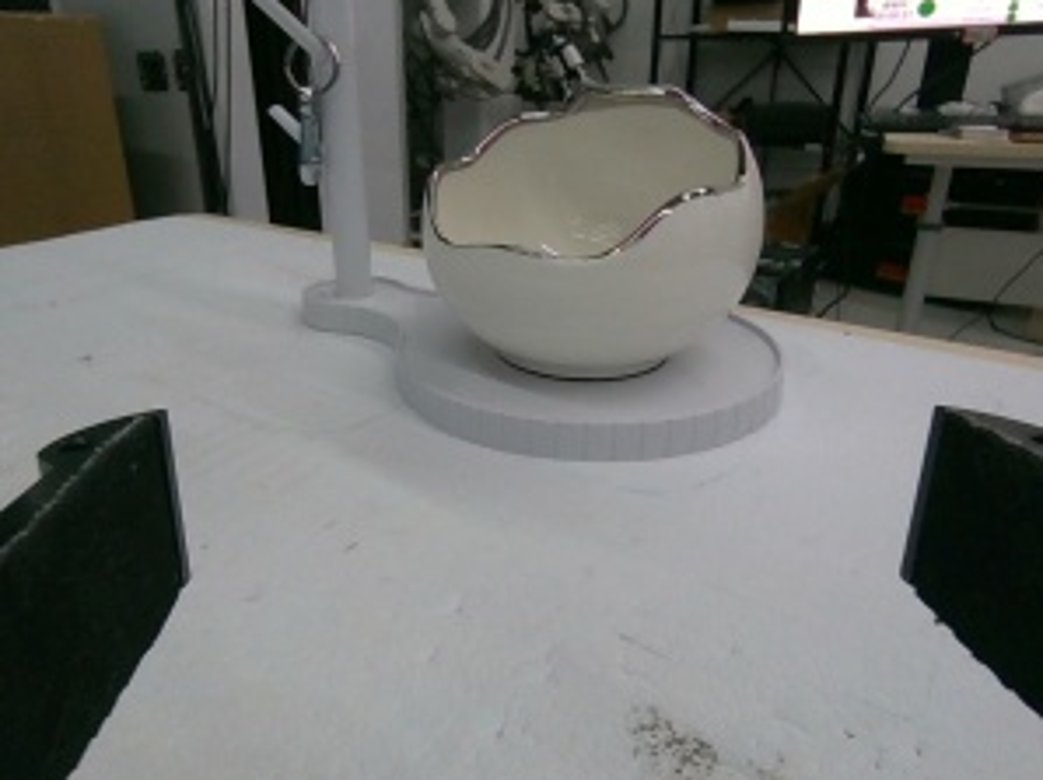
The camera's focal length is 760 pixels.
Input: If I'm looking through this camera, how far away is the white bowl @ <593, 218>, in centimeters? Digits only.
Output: 35.1
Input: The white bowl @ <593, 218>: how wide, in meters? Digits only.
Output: 0.120
